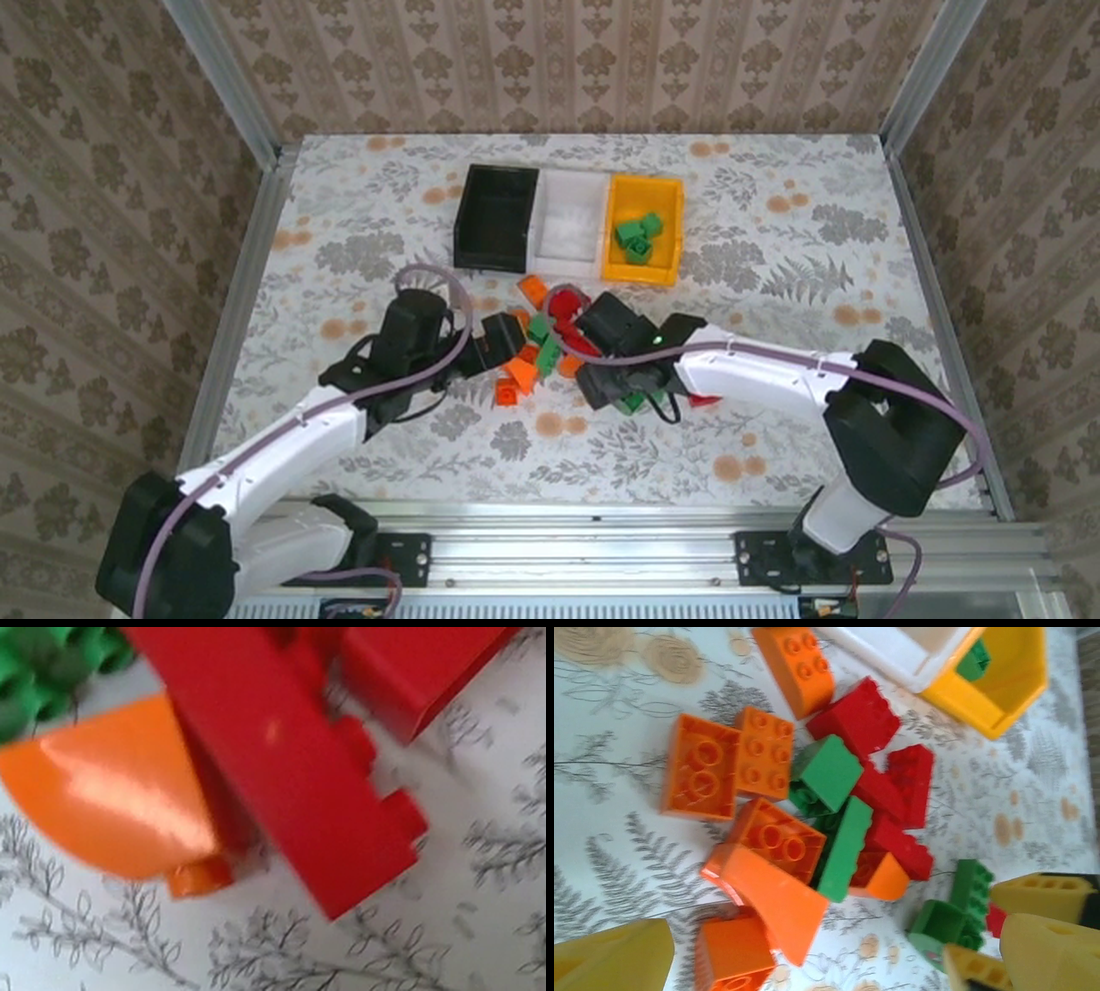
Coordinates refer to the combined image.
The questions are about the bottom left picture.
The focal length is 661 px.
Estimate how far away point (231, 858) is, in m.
0.138
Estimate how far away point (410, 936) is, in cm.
14.3
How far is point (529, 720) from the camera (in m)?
0.142
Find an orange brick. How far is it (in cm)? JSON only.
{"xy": [113, 794], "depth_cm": 11.0}
